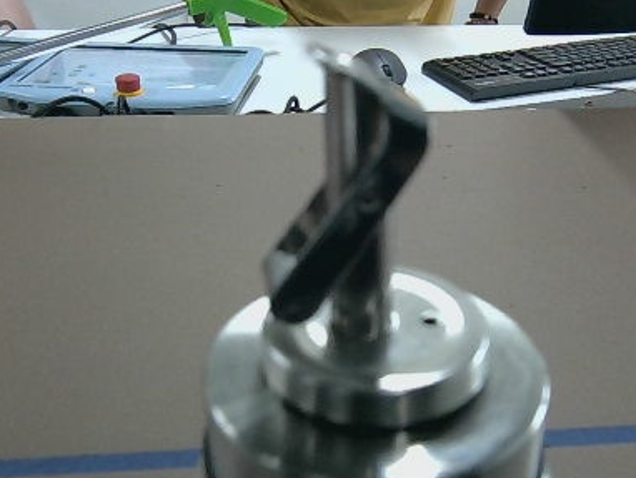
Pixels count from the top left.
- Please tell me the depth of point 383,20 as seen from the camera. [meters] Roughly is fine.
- Roughly 1.44 m.
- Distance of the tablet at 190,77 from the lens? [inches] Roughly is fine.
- 38 in, roughly.
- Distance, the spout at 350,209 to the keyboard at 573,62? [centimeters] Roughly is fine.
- Somewhere around 101 cm.
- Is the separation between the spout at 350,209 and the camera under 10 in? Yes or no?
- yes
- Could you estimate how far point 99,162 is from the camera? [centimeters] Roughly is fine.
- Somewhere near 58 cm.
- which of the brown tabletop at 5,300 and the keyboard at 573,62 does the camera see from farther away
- The keyboard is the farther one.
